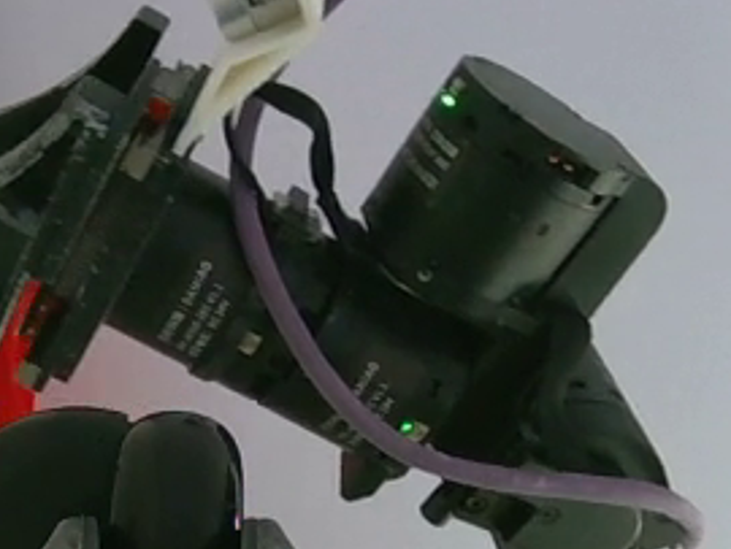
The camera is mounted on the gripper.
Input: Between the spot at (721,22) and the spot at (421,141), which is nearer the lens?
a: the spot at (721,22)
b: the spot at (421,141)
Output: b
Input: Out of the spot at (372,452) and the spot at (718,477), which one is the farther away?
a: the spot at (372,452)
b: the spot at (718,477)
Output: b
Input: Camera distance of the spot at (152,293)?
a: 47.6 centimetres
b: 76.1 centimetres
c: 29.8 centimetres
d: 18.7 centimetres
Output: c
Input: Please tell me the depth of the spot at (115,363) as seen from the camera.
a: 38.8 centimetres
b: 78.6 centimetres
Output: b
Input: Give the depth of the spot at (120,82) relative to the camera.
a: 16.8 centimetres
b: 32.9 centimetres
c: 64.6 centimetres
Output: b
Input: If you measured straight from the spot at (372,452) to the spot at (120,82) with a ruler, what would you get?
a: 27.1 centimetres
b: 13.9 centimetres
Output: b
